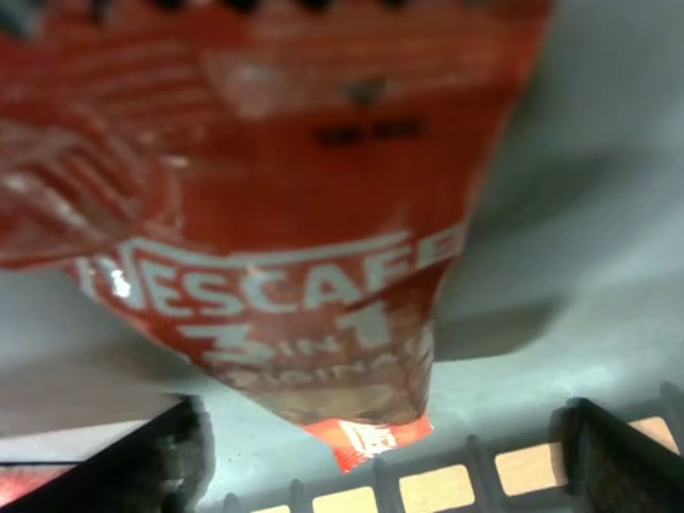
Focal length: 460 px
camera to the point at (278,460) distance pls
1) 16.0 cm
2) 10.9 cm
1
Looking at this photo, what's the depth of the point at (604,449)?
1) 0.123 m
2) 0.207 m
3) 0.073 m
3
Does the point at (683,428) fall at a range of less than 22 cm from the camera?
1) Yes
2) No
1
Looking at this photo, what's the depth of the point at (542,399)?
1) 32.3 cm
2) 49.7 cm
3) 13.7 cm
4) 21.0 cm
3
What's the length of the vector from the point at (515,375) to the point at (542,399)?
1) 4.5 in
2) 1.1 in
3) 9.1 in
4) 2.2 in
2
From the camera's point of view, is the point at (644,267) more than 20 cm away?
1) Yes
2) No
2
